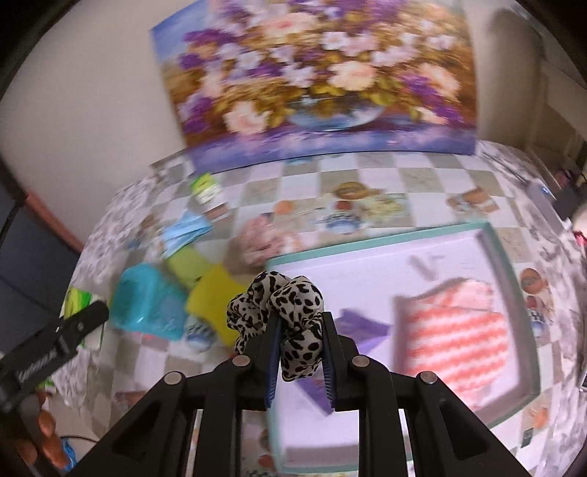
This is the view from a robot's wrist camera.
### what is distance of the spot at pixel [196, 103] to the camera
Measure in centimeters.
roughly 32.7 cm

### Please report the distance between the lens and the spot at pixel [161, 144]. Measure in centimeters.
roughly 47.9 cm

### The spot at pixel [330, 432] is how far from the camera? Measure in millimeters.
roughly 171 mm

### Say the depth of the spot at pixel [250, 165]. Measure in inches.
roughly 16.5 in

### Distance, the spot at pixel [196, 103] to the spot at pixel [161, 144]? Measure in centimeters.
roughly 23.4 cm

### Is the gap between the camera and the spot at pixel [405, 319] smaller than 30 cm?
yes

